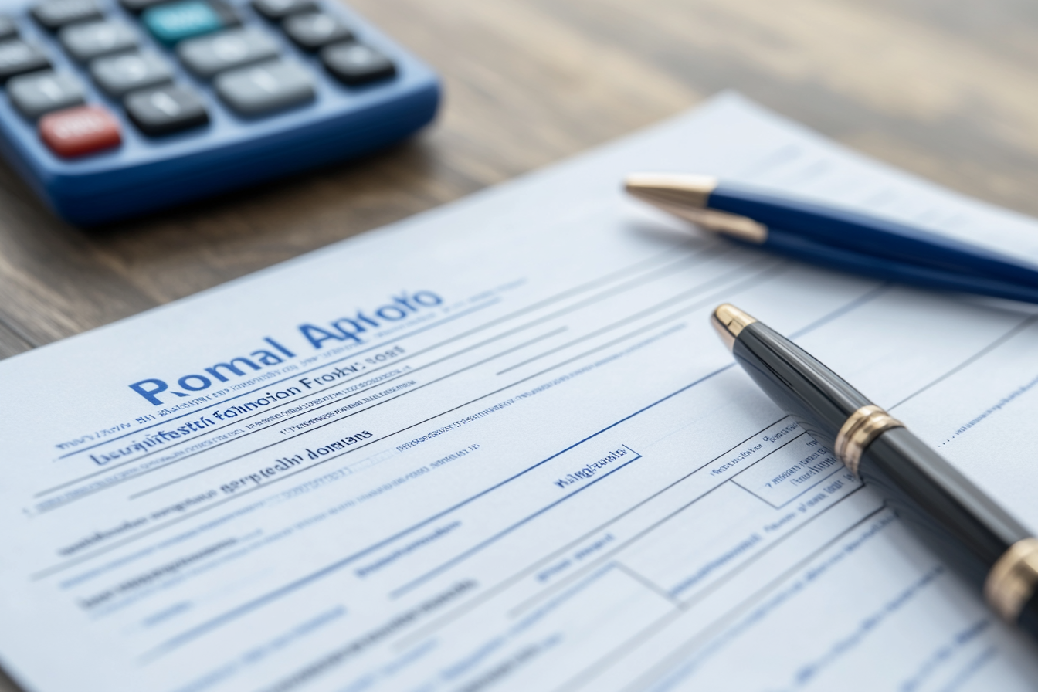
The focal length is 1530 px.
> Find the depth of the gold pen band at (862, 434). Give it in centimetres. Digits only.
24
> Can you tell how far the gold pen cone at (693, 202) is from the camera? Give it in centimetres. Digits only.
30
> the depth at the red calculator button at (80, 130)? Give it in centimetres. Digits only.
28
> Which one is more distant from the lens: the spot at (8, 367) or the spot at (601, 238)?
spot at (601, 238)
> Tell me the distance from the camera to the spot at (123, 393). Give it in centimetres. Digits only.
25
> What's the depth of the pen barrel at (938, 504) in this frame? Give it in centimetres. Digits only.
23
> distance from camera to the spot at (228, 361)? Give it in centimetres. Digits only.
26
